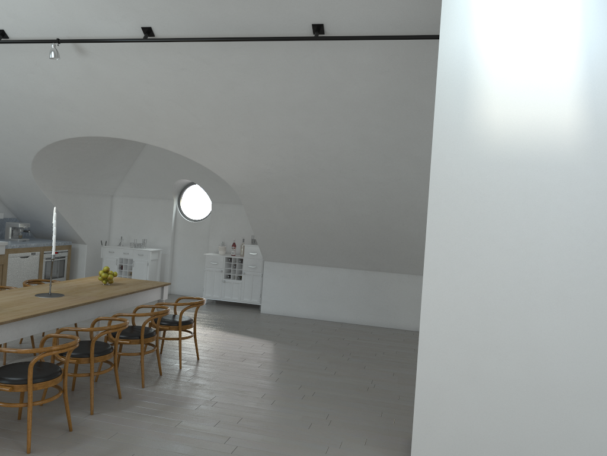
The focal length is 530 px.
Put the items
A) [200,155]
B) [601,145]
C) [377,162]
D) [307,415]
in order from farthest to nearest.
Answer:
1. [200,155]
2. [377,162]
3. [307,415]
4. [601,145]

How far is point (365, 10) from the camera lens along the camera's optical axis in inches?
197

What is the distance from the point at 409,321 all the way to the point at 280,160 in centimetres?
360

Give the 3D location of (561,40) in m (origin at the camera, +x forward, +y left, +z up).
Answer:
(3.43, -1.68, 1.12)

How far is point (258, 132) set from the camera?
6623 mm

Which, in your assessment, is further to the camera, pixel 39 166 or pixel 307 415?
pixel 39 166

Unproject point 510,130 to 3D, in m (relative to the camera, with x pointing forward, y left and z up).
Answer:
(3.49, -1.38, 0.54)

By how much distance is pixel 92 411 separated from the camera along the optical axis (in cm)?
433

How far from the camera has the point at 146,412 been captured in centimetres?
446

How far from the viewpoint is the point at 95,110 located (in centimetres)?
690

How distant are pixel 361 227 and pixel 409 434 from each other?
12.5ft

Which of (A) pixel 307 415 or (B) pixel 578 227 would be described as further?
(A) pixel 307 415

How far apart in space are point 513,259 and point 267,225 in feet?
17.1

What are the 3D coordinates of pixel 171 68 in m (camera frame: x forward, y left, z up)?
(6.06, 1.53, 1.65)

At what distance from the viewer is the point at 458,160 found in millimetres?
3564

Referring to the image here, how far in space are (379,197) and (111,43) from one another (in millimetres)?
3838

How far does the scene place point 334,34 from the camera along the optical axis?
527 cm

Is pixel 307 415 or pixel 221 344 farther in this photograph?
pixel 221 344

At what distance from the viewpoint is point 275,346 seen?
696 cm

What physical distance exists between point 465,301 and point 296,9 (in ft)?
10.6

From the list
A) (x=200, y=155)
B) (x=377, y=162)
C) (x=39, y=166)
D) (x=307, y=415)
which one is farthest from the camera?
(x=39, y=166)

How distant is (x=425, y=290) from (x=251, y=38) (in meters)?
3.19

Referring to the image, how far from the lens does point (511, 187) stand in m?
3.48
